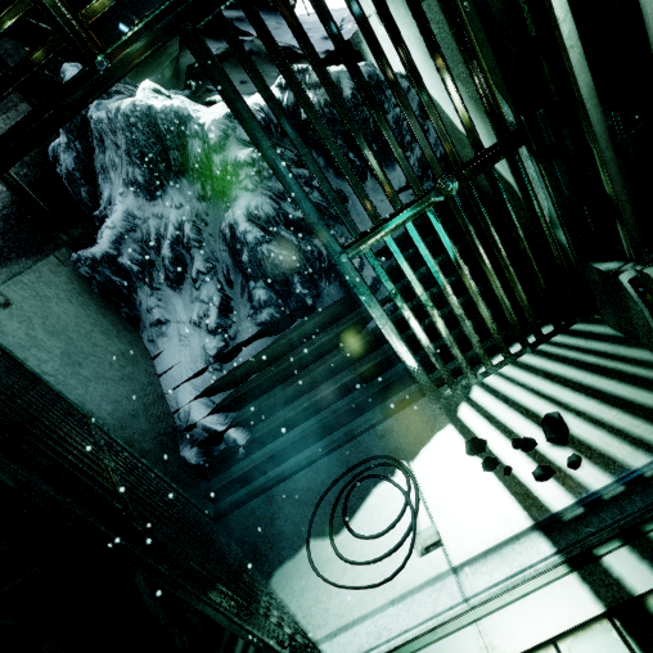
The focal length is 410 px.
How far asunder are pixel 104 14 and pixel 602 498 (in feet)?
11.4

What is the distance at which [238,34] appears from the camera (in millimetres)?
6457

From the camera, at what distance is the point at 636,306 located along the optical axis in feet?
8.07

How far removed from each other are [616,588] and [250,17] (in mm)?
3203

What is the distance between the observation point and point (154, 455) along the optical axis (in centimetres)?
358

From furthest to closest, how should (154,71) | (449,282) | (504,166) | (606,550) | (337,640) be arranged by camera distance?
(154,71), (449,282), (504,166), (337,640), (606,550)

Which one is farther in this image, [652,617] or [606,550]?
[606,550]

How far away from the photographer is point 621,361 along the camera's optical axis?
8.85 ft

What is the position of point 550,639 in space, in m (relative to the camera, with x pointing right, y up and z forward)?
(1.00, -1.39, 1.93)

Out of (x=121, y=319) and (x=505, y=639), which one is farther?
(x=121, y=319)

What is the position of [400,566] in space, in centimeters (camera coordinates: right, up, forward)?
(44, -141, 253)

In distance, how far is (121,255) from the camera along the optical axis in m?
4.09

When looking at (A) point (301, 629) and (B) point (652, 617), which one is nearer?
(B) point (652, 617)

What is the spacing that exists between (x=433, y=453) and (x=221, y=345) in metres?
2.21

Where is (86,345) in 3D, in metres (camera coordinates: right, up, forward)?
(-2.09, -0.15, 3.58)

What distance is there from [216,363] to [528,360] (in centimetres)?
278

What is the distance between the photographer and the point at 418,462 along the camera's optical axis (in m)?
3.03

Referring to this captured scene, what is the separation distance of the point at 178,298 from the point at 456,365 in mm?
2781

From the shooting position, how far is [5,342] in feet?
9.43

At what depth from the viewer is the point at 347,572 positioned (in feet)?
8.93

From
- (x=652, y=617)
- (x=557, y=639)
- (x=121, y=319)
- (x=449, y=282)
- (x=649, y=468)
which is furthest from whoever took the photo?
(x=121, y=319)

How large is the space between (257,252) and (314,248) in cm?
52

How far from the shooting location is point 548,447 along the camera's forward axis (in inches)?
101
